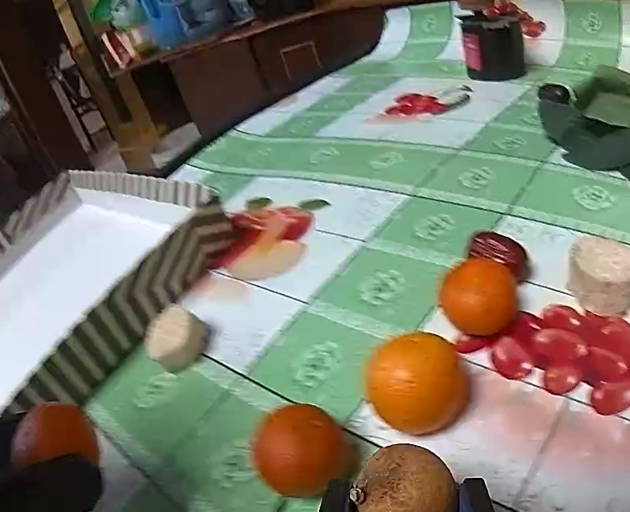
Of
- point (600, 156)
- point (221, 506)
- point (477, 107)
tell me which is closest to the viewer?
point (221, 506)

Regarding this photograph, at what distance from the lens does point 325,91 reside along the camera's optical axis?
49.9 centimetres

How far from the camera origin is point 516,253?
19.1 centimetres

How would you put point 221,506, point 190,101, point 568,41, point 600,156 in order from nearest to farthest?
point 221,506, point 600,156, point 568,41, point 190,101

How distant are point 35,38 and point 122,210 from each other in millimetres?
4322

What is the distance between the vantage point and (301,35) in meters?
1.381

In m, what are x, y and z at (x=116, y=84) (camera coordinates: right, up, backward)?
(-0.901, 0.808, -2.014)

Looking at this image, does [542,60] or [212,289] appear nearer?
[212,289]

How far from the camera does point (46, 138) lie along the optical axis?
129.24 inches

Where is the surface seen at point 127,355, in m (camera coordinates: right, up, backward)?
(-0.103, -0.048, -0.249)

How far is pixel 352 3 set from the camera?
4.150 ft

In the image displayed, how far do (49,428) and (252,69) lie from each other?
144.8 cm

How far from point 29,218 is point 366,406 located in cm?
36.3

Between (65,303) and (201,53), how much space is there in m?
1.398

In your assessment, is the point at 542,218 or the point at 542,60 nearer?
the point at 542,218

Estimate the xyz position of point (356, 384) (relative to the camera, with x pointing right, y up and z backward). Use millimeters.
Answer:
(16, -49, -184)

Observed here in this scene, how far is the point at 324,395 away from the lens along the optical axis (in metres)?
0.185

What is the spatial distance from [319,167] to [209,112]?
1.446m

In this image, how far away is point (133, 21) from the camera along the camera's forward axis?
65.53 inches

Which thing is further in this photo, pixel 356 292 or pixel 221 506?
pixel 356 292

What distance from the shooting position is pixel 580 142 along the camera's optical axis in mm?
269

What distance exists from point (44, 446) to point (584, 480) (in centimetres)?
16.8

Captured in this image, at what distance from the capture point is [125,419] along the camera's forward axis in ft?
0.693
